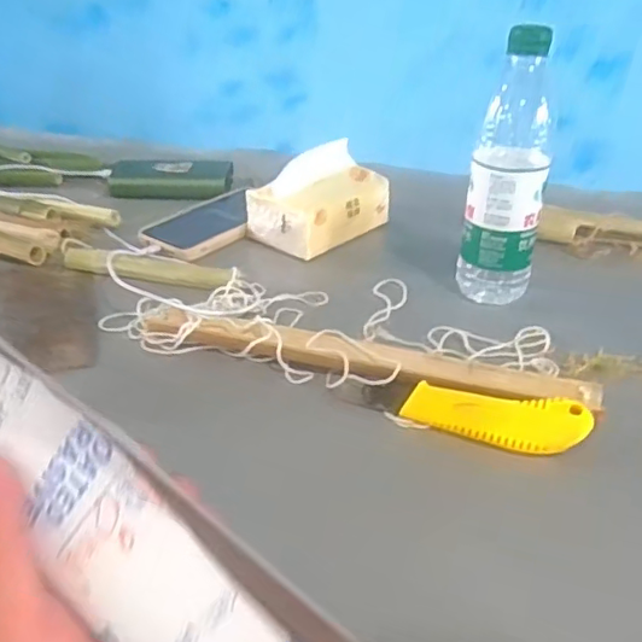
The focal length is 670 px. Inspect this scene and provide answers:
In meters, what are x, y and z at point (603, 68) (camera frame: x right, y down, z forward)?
(0.486, -0.434, 1.154)

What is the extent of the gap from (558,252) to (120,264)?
1.416ft

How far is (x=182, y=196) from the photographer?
80.6 centimetres

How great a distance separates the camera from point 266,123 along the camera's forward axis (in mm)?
1362

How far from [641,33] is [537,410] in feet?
3.129

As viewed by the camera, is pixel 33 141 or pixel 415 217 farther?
pixel 33 141

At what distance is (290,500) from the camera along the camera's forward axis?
43.7 centimetres

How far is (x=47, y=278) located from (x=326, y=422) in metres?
0.331

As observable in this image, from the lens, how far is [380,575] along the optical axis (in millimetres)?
424

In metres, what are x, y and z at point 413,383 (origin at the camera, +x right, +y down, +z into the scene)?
(0.065, 0.044, 0.472)

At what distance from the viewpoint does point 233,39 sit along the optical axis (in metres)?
1.288

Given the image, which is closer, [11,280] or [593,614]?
[593,614]

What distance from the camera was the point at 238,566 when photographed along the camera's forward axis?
212mm

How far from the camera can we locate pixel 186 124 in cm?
137.7

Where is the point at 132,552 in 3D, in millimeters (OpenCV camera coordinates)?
(-64, 78, 228)

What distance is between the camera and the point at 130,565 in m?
0.228

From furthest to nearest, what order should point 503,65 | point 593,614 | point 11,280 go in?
point 503,65 → point 11,280 → point 593,614

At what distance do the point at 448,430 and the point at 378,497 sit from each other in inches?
2.56

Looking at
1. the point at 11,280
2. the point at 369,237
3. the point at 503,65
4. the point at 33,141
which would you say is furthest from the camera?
the point at 503,65

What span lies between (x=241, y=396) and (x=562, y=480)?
0.739 ft

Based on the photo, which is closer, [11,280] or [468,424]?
[468,424]

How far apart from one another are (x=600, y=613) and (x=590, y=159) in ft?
3.352

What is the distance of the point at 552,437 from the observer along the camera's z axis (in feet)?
1.409
